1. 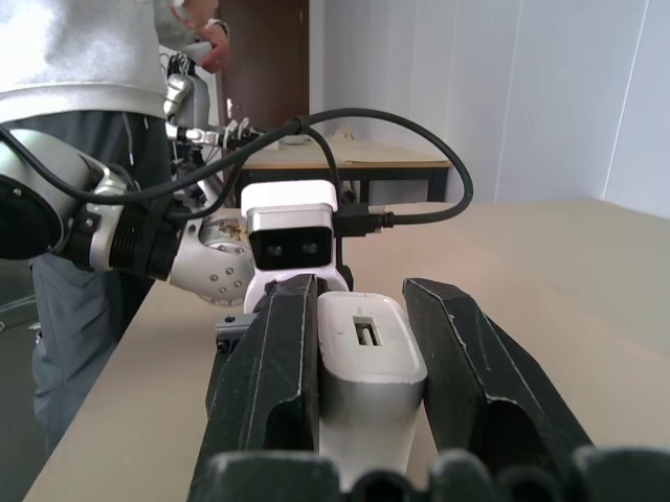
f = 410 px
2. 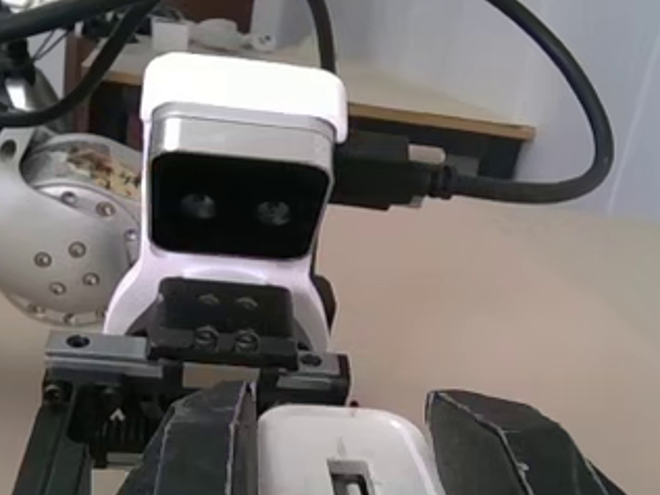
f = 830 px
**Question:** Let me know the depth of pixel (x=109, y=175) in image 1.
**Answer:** around 28.5 cm

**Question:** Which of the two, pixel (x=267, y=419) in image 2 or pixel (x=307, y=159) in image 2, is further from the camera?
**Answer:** pixel (x=307, y=159) in image 2

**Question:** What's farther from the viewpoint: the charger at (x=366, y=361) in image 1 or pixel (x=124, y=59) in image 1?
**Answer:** pixel (x=124, y=59) in image 1

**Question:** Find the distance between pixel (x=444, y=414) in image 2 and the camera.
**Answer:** around 9.6 cm

